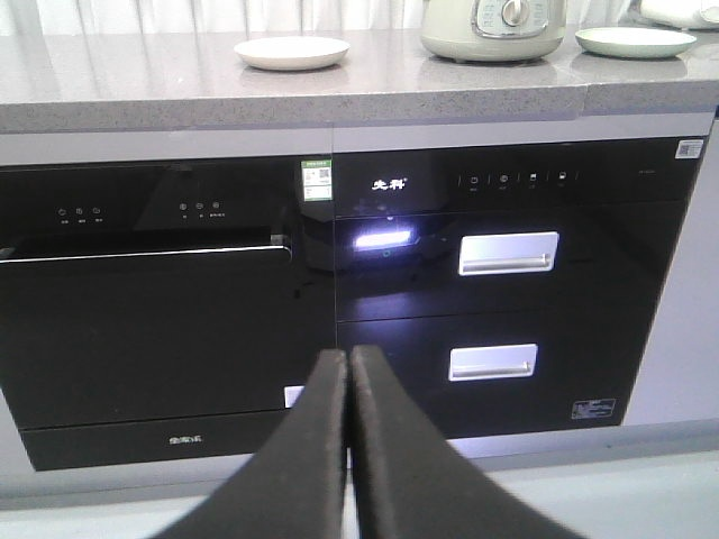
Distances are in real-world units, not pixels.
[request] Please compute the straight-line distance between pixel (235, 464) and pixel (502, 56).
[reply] The distance is about 901 mm.
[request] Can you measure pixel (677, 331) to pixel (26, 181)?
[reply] approx 1132 mm
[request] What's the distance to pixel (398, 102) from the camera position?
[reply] It's 790 mm away.
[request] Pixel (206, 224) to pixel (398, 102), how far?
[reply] About 342 mm.
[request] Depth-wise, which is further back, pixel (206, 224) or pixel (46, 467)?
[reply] Pixel (46, 467) lies farther out.
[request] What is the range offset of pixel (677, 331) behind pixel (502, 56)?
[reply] Roughly 161 mm farther from the camera.
